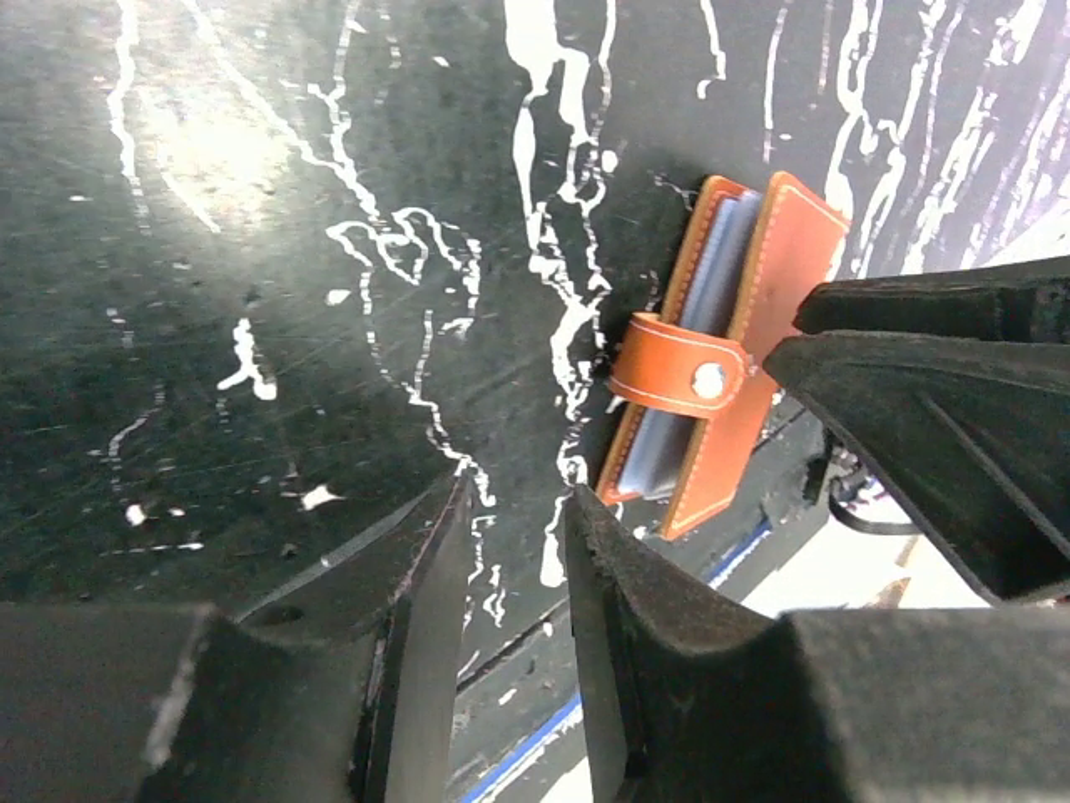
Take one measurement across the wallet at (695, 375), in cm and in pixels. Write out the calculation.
True size ≈ 10.4 cm
Opposite edges: (645, 496), (782, 173)
Size in pixels = √((782 − 645)² + (496 − 173)²) = 351 px
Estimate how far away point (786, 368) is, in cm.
17.0
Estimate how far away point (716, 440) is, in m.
0.199
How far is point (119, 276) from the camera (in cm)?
9.3
